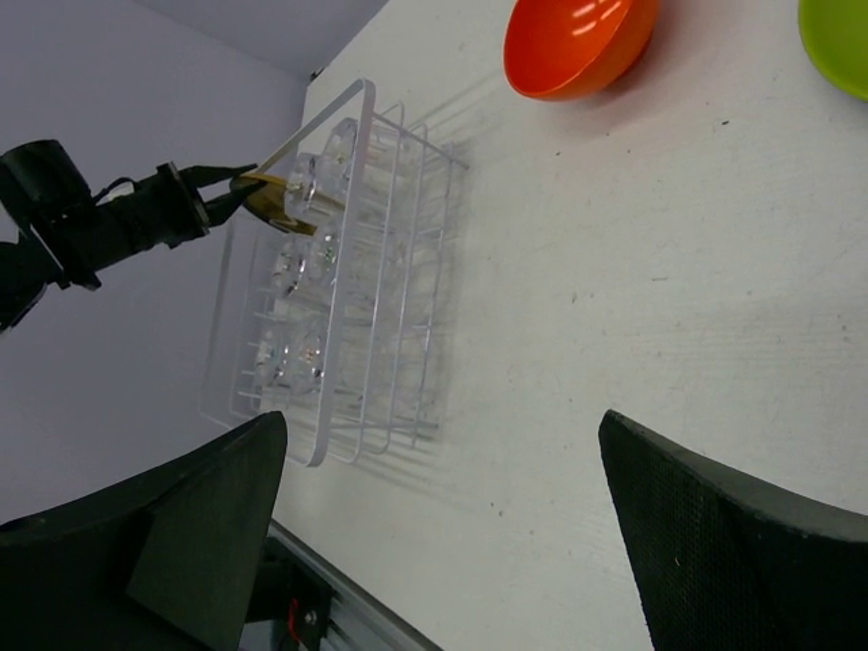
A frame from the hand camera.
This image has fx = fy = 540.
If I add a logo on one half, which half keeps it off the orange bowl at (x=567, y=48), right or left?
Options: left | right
left
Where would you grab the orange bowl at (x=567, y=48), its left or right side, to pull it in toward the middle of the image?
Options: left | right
left
